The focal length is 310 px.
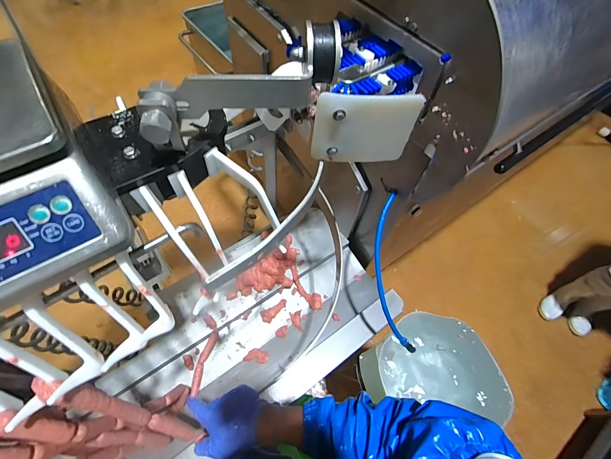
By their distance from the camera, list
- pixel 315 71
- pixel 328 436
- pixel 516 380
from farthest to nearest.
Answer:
pixel 516 380 → pixel 328 436 → pixel 315 71

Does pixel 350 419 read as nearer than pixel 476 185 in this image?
Yes

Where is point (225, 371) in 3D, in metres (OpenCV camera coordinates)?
(-0.225, 0.401, 0.871)

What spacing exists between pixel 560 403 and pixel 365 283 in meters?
1.306

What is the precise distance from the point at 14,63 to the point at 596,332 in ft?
7.948

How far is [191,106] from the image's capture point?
368 millimetres

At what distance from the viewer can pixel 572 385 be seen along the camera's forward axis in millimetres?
1553

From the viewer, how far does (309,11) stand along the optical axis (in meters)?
0.691

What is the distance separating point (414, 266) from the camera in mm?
1725

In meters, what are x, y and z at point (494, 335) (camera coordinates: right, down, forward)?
(0.983, 0.548, 1.602)

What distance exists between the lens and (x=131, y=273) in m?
0.355

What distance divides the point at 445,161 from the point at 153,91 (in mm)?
487

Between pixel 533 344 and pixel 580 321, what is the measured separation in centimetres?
33.2

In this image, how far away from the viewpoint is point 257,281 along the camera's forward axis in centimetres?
92.6

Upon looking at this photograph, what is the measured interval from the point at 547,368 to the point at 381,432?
1674 mm

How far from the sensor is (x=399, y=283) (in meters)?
1.724

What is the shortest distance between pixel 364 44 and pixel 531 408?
178.1 centimetres

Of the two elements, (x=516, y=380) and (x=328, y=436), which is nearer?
(x=328, y=436)

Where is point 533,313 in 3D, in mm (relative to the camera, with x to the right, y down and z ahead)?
(1248, 456, 1686)

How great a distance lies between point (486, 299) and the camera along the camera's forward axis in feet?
5.484

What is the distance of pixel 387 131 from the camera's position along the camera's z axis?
1.429ft

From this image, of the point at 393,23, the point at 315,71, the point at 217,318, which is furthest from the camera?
the point at 217,318

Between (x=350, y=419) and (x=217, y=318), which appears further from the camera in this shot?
(x=217, y=318)
